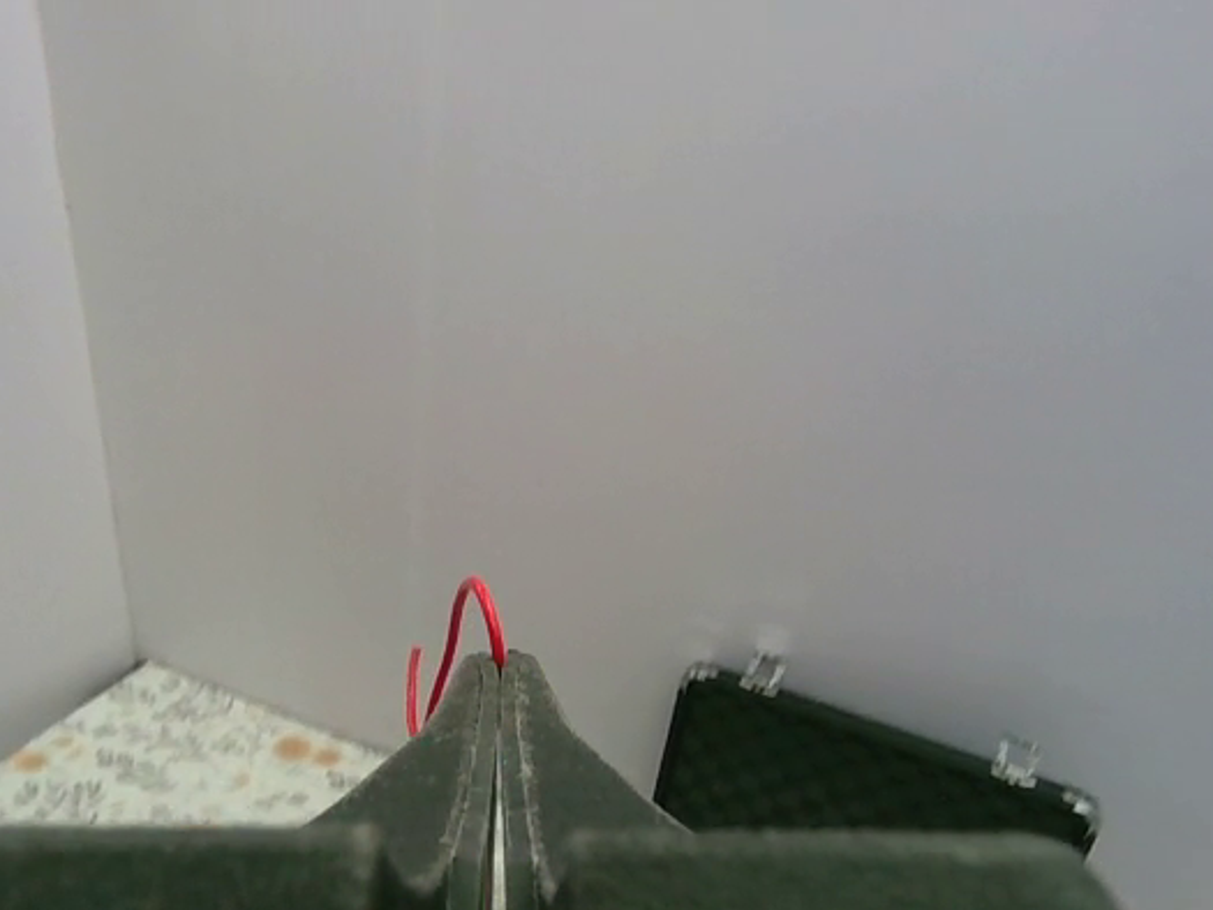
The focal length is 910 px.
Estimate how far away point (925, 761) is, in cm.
65.1
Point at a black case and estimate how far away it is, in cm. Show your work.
Location: (752, 756)
Opposite edges: (666, 745), (1045, 779)
Apparent size = sqrt((1045 - 666)^2 + (779 - 745)^2) = 381 px
Real size: about 27.3 cm
Distance = focal length * real size / apparent size = 910 * 27.3 / 381 = 65.2 cm
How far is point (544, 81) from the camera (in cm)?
61.3
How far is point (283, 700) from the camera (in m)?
1.000
